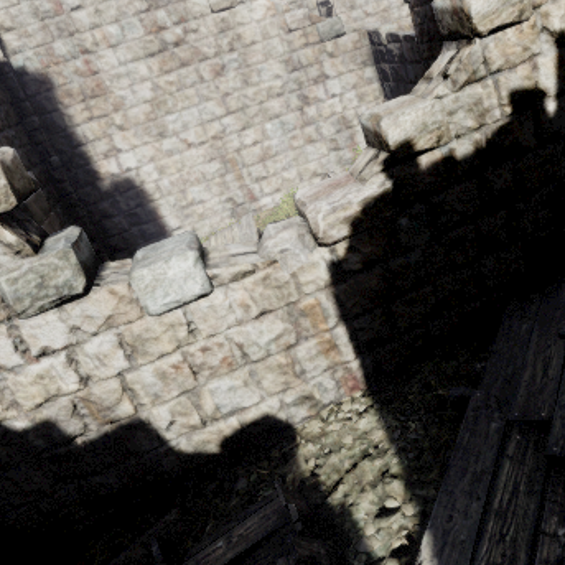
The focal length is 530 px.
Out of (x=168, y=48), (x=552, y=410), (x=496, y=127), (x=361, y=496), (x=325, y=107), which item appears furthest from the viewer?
(x=325, y=107)

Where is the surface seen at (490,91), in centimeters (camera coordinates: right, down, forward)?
(217, -199, 519)

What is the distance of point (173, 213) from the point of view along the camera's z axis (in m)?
14.3

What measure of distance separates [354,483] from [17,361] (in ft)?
11.1

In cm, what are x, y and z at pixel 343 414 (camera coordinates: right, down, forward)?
(70, 145, 593)

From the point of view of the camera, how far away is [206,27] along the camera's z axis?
42.1 feet

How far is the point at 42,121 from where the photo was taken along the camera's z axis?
12972 millimetres

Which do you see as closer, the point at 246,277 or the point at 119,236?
the point at 246,277

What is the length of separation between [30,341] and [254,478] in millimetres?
2613

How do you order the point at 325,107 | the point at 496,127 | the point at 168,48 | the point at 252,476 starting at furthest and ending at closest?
the point at 325,107 → the point at 168,48 → the point at 252,476 → the point at 496,127

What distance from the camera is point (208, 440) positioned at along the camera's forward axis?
5.99 meters

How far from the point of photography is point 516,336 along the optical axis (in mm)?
5439

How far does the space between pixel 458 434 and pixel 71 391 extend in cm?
374

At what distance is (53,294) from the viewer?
5.09m

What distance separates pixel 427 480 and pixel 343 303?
192cm

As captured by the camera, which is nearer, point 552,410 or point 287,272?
point 552,410

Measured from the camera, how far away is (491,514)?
155 inches

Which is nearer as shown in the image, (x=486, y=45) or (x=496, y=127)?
(x=486, y=45)

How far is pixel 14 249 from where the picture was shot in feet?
16.3

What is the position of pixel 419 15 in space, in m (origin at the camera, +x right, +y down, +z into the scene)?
(2.61, -5.07, 9.46)

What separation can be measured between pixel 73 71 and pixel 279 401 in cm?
1051

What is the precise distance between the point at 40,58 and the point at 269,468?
446 inches

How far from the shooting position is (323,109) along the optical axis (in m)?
14.0
